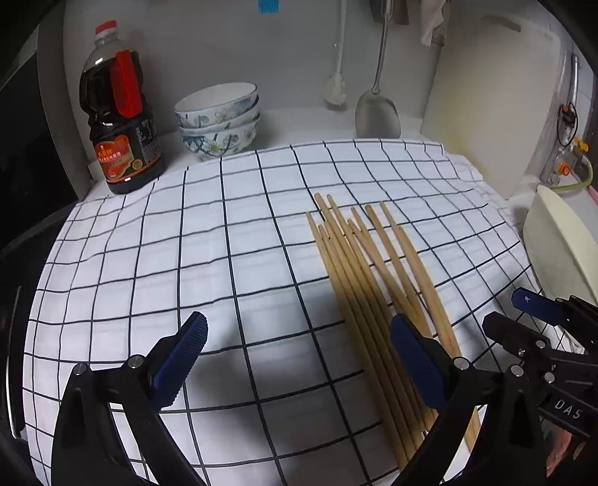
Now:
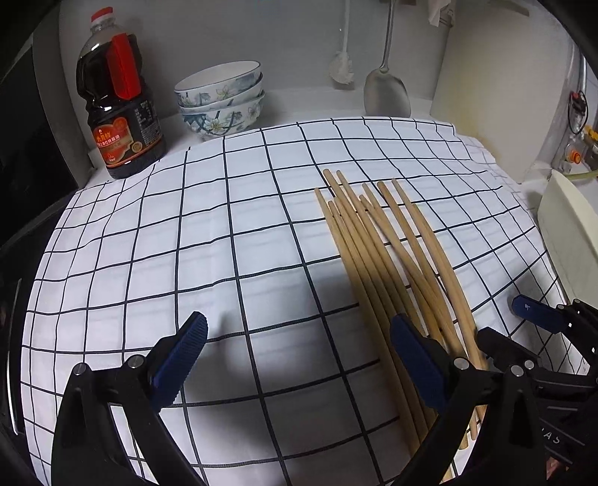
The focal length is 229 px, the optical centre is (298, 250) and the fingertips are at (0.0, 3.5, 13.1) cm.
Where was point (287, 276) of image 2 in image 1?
[280, 295]
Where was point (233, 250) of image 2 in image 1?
[230, 270]
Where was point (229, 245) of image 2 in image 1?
[227, 266]
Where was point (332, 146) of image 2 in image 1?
[323, 169]
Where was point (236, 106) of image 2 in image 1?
[233, 129]
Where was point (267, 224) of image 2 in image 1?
[262, 247]
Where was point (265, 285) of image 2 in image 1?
[261, 303]
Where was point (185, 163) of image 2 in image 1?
[184, 184]
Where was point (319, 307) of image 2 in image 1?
[309, 323]
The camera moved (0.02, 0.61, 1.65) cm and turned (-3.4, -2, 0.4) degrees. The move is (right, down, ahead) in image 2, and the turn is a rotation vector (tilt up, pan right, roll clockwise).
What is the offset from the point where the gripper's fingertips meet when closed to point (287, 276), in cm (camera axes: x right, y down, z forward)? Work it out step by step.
In image 1: (280, 295)
Lens distortion: small
Corrected for the turn = (280, 295) rotated by (3.4, 2, -0.4) degrees = (288, 281)
Disparity in y = 281 - 276 = 5 px, too small to triangulate
Estimated depth ≈ 15.4 cm
Right of the camera = (x - centre x) · depth / focal length = (287 - 298) · 15.4 / 229 = -0.7 cm
Down from the camera = (y - centre y) · depth / focal length = (276 - 250) · 15.4 / 229 = 1.7 cm
Offset = (right, down, depth) - fingertips = (-0.7, 1.7, 15.4) - (0.0, 3.5, 13.1) = (-0.7, -1.8, 2.3) cm
Would closing now pinch that exact spot? no
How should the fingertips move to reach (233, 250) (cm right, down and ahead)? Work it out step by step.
In image 1: (230, 270)
Lens distortion: small
Corrected for the turn = (230, 270) rotated by (3.4, 2, -0.4) degrees = (239, 257)
Disparity in y = 257 - 250 = 7 px, too small to triangulate
Estimated depth ≈ 16.6 cm
Right of the camera ≈ -4.9 cm
Down from the camera ≈ 0.0 cm
Offset = (right, down, depth) - fingertips = (-4.9, 0.0, 16.6) - (0.0, 3.5, 13.1) = (-4.9, -3.5, 3.5) cm
Would closing now pinch that exact spot? no
